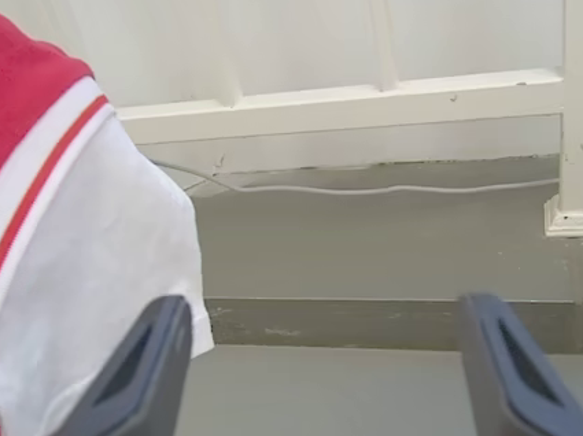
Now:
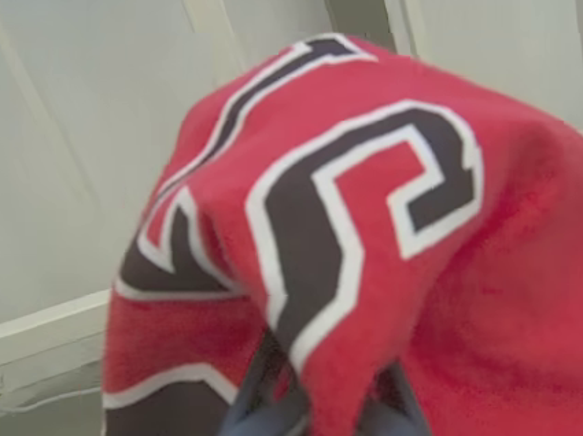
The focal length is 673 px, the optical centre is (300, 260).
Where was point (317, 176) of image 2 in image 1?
moved
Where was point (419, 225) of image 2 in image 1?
moved
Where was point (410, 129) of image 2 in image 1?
moved
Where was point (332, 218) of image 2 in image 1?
moved
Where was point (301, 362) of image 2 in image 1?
moved
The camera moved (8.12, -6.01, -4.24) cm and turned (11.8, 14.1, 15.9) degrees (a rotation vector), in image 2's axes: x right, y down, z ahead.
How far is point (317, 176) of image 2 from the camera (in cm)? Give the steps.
In image 1: it moved, so can't triangulate
Depth by eye ≈ 9.0 cm
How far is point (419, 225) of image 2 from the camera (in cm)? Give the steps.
In image 1: it moved, so can't triangulate
Depth by eye ≈ 8.9 cm
